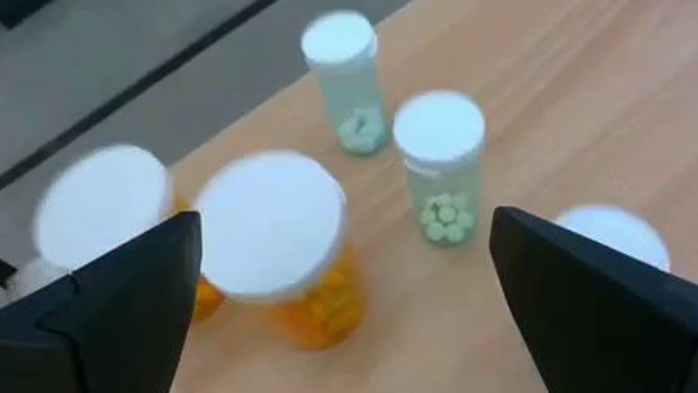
- Fingertips to the round white cap at (271, 202), what's the distance?
- The round white cap at (271, 202) is 3.8 cm away.
- Fingertips to the small teal bottle at (337, 38), what's the distance?
- The small teal bottle at (337, 38) is 9.5 cm away.
